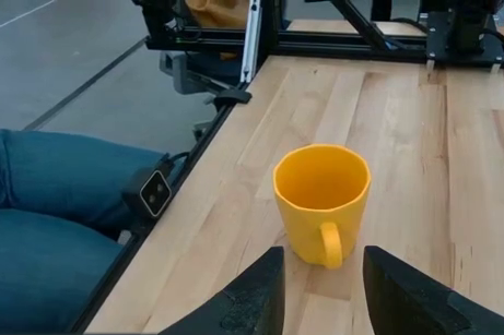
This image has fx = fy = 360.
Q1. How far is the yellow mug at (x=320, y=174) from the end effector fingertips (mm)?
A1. around 260mm

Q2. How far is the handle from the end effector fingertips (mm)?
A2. around 191mm

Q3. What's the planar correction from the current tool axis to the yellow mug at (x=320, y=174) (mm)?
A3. right 17mm, down 47mm

